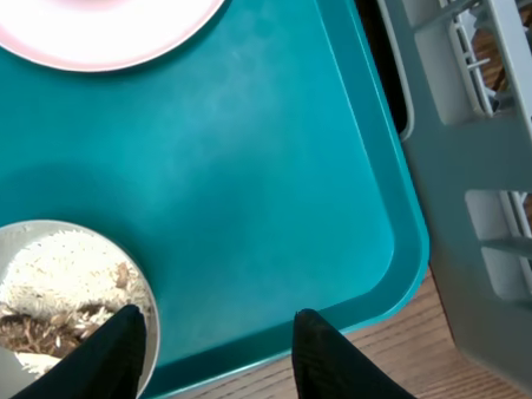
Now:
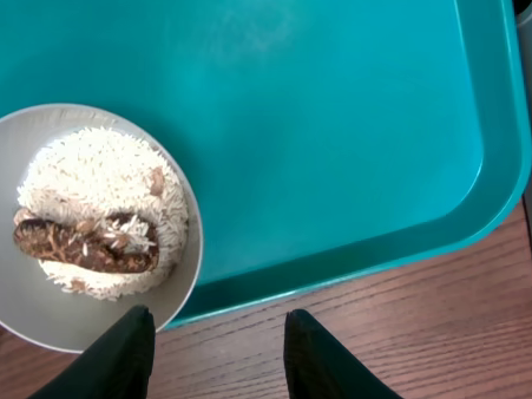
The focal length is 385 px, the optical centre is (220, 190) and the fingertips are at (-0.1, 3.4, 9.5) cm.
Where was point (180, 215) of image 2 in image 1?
[143, 304]
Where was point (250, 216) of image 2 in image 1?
[205, 301]
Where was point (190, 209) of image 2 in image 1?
[150, 298]
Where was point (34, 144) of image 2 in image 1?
[15, 248]
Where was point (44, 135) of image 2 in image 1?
[23, 239]
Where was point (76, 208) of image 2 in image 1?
[50, 302]
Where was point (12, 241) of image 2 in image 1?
out of view
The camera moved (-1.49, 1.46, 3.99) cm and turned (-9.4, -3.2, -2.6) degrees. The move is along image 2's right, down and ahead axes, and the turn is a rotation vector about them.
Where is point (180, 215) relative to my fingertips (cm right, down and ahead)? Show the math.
Match in image 1: (143, 304)
Lens distortion: small
With the camera's turn undone = (143, 304) rotated by (9.4, 3.2, 2.6) degrees = (164, 234)
Disparity in y = 234 - 215 = 19 px
Pixels from centre = 234 - 190 = 44 px
Depth = (focal length · move down - pixels from centre · move ahead) / disparity = (385 · 1.46 - 44 · 3.99) / 19 = (562.1 - 175.56) / 19 = 386.54 / 19 = 20.3 cm
Right of the camera = (x - centre x) · depth / focal length = (180 - 220) · 20.3 / 385 = -2.1 cm
Down from the camera = (y - centre y) · depth / focal length = (215 - 190) · 20.3 / 385 = 1.3 cm
From the fingertips = (right, down, depth) - fingertips = (-2.1, 1.3, 20.3) - (-0.1, 3.4, 9.5) = (-2.0, -2.1, 10.8) cm
Between the fingers? no
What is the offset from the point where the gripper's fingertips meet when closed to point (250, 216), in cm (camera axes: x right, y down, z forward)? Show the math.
Match in image 1: (205, 301)
Lens distortion: small
With the camera's turn undone = (205, 301) rotated by (9.4, 3.2, 2.6) degrees = (223, 235)
Disparity in x = 223 - 250 = -27 px
Pixels from centre = 223 - 220 = 3 px
Depth = (focal length · move right - pixels from centre · move ahead) / disparity = (385 · (-1.49) - 3 · 3.99) / (-27) = (-573.65 - 11.97) / (-27) = -585.62 / (-27) = 21.7 cm
Right of the camera = (x - centre x) · depth / focal length = (250 - 220) · 21.7 / 385 = 1.7 cm
Down from the camera = (y - centre y) · depth / focal length = (216 - 190) · 21.7 / 385 = 1.5 cm
From the fingertips = (right, down, depth) - fingertips = (1.7, 1.5, 21.7) - (-0.1, 3.4, 9.5) = (1.8, -1.9, 12.2) cm
Between the fingers? no
